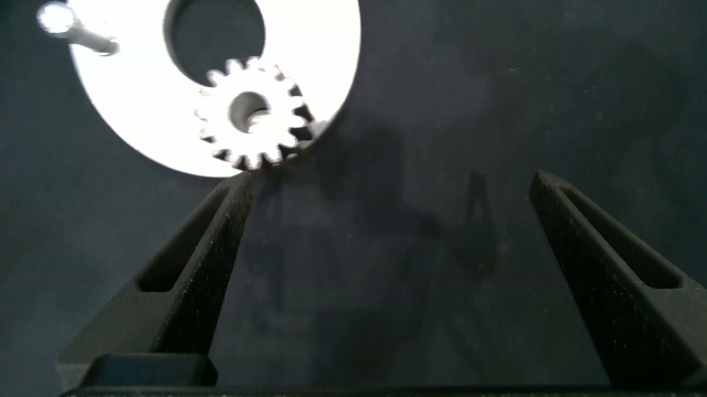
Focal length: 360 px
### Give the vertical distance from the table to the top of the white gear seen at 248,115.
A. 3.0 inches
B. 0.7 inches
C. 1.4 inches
C

